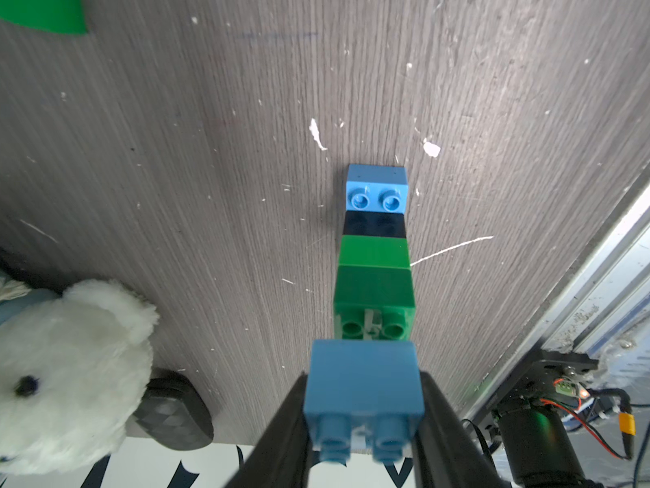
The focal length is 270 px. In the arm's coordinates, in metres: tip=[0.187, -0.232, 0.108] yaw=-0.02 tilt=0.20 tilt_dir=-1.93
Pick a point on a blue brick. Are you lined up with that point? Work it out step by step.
Blue brick: pixel (361, 397)
Spot straight below the gripper: (359, 389)
Gap right in the picture: about 0.002 m
Gap up in the picture: about 0.023 m, after correcting for the viewing angle (in raw pixels, the point is below the landing spot)
Picture right, in the arm's axes = (cos(yaw), sin(yaw)) = (cos(-0.02), sin(-0.02)) = (1.000, -0.020)
Picture up, in the arm's axes = (-sin(yaw), cos(yaw)) = (0.020, 1.000)
Move = gap right * picture right + gap up * picture up = 0.002 * (1.000, -0.020) + 0.023 * (0.020, 1.000) = (0.002, 0.023) m
Target = tip + move = (0.187, -0.232) + (0.002, 0.023) = (0.189, -0.209) m
Distance to move = sqrt(0.002^2 + 0.023^2) = 0.023 m
Lined up (within 0.02 m)? 0.023 >= 0.02, so no
